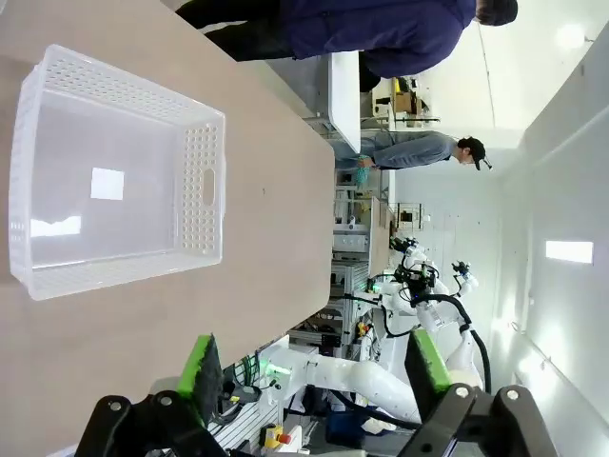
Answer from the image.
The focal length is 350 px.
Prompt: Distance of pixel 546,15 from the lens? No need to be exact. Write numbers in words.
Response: nine feet

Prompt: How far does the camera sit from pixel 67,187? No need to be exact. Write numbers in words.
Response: one foot

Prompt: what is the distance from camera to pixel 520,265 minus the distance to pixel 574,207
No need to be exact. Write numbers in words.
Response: four feet

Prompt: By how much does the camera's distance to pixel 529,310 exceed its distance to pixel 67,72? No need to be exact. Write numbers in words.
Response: eleven feet

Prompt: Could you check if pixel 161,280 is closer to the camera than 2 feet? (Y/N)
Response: Y

